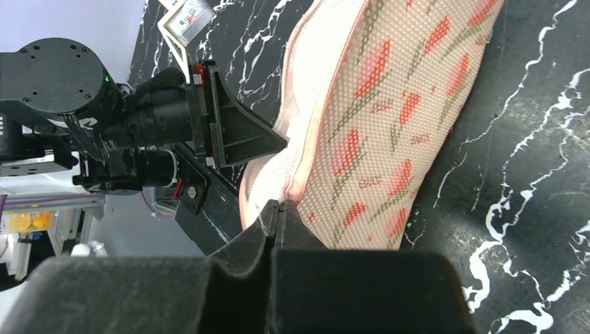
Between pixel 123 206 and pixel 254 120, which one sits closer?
pixel 254 120

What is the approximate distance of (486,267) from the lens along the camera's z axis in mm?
239

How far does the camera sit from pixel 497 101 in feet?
0.771

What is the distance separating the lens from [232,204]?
0.441 meters

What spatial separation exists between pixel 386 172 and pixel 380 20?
3.99 inches

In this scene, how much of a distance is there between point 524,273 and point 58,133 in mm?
388

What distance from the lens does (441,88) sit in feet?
0.718

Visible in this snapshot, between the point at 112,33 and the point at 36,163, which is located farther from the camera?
the point at 112,33

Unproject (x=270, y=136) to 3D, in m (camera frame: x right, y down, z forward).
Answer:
(-0.026, -0.035, 0.318)

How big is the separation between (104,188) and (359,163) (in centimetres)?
37.5

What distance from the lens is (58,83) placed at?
0.664ft

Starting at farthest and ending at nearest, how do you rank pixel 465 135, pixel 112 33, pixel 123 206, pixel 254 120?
1. pixel 123 206
2. pixel 112 33
3. pixel 254 120
4. pixel 465 135

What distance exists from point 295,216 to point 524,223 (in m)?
0.205

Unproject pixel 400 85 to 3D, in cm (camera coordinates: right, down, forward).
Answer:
(6.7, -5.4, 19.2)

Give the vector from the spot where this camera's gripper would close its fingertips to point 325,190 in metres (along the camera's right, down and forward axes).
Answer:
(0.026, -0.005, 0.034)

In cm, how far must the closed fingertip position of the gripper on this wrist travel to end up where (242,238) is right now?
5.6

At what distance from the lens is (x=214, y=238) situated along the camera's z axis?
1.514 ft

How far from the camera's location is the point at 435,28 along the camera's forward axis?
190mm

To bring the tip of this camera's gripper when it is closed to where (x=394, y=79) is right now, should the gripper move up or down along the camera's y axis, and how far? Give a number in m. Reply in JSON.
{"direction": "up", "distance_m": 0.074}

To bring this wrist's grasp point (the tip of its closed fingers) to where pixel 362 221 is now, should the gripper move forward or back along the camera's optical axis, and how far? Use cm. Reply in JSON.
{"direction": "forward", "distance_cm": 7.1}

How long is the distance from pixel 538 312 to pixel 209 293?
0.279 m

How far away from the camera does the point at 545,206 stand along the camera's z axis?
0.217 meters

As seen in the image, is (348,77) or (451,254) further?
(451,254)

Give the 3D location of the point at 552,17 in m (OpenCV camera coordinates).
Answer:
(0.185, -0.110, 0.215)

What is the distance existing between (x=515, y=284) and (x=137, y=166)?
1.535 ft

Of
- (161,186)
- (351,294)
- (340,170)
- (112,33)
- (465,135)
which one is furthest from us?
(112,33)

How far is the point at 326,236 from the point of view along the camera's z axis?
196 mm
